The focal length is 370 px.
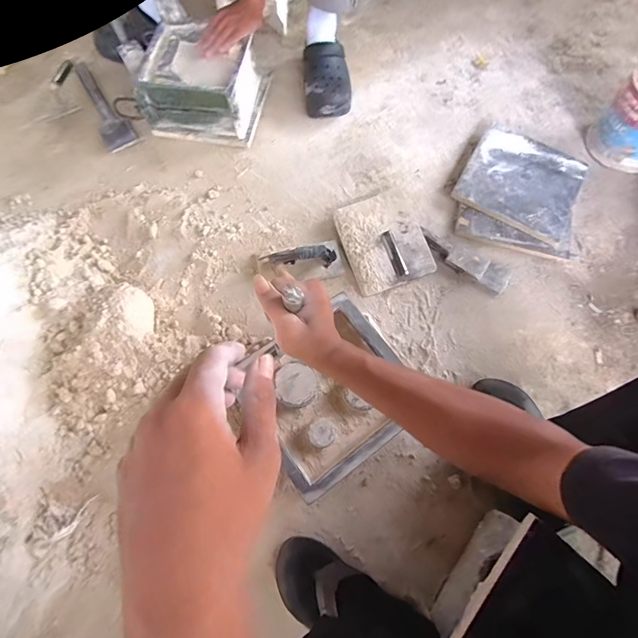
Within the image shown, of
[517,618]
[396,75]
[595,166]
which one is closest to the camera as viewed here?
[517,618]

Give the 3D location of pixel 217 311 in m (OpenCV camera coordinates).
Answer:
(-0.209, -0.015, 0.766)

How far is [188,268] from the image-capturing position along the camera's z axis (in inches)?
31.53

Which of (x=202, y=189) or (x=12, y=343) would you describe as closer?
(x=12, y=343)

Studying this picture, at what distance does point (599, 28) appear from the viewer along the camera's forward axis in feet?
3.331

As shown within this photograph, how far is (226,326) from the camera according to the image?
75.0cm

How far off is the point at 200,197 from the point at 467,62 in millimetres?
780

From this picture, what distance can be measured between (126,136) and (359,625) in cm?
108.7

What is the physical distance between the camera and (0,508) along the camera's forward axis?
0.579 m

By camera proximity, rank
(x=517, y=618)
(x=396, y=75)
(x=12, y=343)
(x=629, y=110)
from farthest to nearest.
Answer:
(x=396, y=75) > (x=629, y=110) > (x=12, y=343) > (x=517, y=618)

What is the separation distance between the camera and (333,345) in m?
0.389

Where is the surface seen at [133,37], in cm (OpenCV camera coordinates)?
(-44.6, -67.7, 90.1)

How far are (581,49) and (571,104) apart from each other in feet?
0.648

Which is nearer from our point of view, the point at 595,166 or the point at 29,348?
the point at 29,348

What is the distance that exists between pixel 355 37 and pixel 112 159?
2.308 ft

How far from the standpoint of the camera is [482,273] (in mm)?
776

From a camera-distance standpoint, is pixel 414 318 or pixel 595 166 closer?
pixel 414 318

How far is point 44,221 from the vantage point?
854 millimetres

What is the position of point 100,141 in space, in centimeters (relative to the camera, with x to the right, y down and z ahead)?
(-53.3, -43.3, 91.2)

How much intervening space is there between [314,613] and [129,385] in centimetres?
49.6

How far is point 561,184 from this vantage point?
83.9cm

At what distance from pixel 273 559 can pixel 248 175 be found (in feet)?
2.546

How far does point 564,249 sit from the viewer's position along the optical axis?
80.5 centimetres
